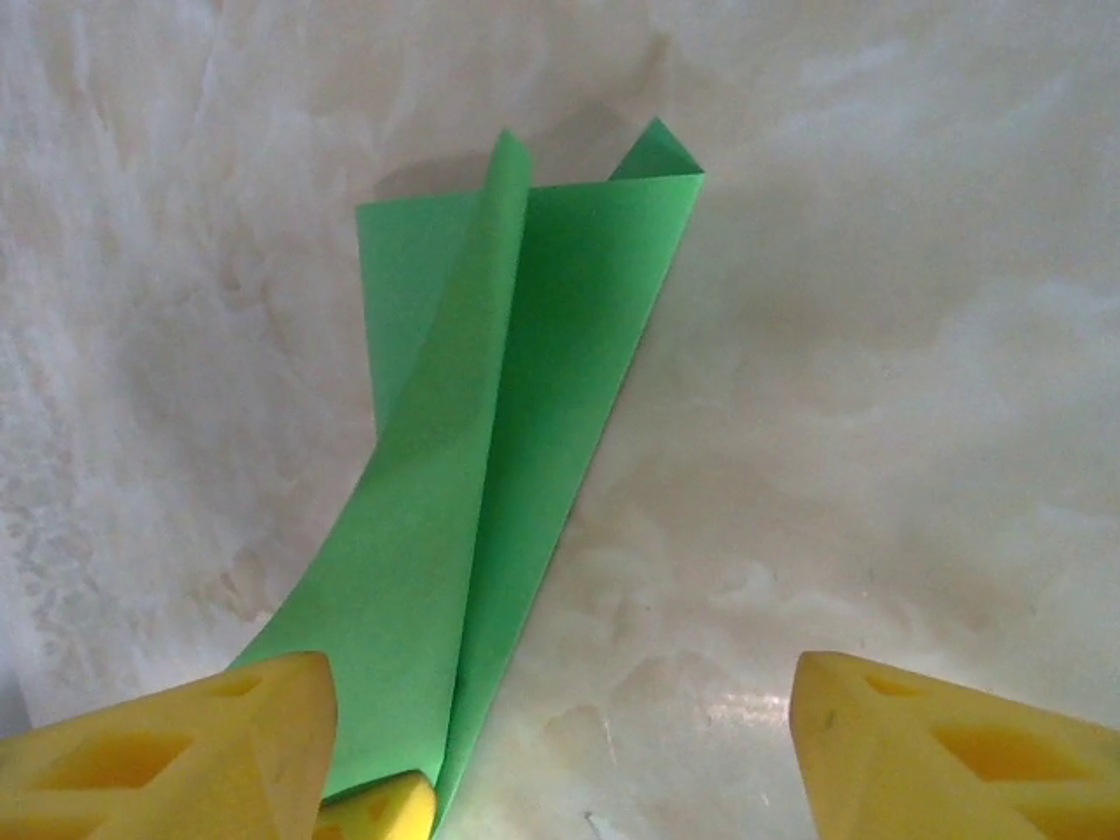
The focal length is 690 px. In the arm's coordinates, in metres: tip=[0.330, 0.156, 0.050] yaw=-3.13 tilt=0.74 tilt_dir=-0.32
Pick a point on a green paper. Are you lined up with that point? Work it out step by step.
Green paper: at (511, 293)
Spot straight below the gripper: (711, 585)
Offset right in the image ≈ -0.034 m
Offset up in the image ≈ 0.051 m
Image right, in the arm's axes = (cos(yaw), sin(yaw)) = (cos(-3.13), sin(-3.13)) = (-1.000, -0.012)
Image up, in the arm's axes = (-sin(yaw), cos(yaw)) = (0.012, -1.000)
Move = offset right * image right + offset up * image up = -0.034 * (-1.000, -0.012) + 0.051 * (0.012, -1.000) = (0.035, -0.051) m
Target = tip + move = (0.330, 0.156) + (0.035, -0.051) = (0.365, 0.105) m
Distance to move = sqrt(0.035^2 + (-0.051)^2) = 0.062 m
Lined up (within 0.02 m)? 0.062 >= 0.02, so no
